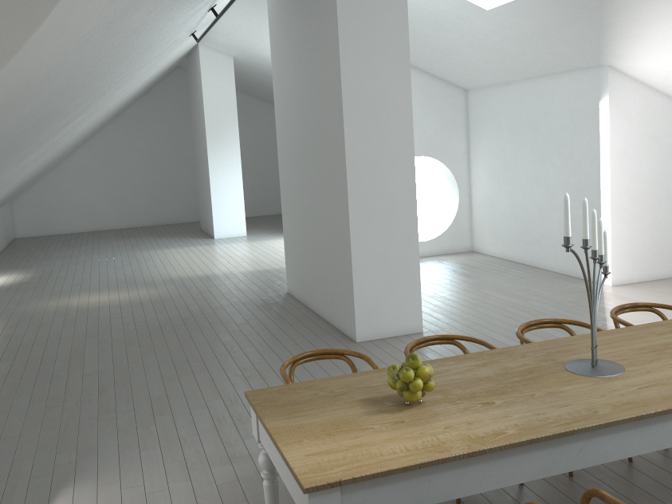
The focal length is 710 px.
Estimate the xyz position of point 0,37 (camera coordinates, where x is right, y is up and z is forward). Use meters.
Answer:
(-1.28, 0.82, 2.68)

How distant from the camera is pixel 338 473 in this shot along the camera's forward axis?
245 cm

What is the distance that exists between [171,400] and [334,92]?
10.3ft

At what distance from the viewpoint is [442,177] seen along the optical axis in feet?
84.7

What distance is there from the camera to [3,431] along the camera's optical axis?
5158 millimetres

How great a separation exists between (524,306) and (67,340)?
4.96 m

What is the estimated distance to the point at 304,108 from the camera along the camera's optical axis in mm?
7663

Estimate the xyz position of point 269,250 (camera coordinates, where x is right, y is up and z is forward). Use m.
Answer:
(-1.24, 0.02, 13.06)

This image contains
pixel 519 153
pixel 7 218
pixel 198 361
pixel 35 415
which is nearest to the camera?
pixel 35 415

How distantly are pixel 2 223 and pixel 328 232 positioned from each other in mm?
11470

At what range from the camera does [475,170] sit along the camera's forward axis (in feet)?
37.0

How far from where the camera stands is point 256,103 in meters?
19.2

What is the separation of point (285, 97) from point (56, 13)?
19.0 feet

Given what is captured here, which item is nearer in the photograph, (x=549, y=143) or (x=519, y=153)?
(x=549, y=143)

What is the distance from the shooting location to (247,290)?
9576 mm

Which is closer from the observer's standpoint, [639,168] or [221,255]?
[639,168]

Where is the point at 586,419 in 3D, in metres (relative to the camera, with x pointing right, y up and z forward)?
(0.97, -0.65, 2.77)

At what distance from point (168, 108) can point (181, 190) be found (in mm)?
2186

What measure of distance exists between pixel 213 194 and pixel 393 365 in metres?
12.5

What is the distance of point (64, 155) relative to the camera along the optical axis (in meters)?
16.1

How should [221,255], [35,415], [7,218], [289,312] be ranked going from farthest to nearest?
[7,218]
[221,255]
[289,312]
[35,415]

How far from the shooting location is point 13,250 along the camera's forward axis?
1533 cm
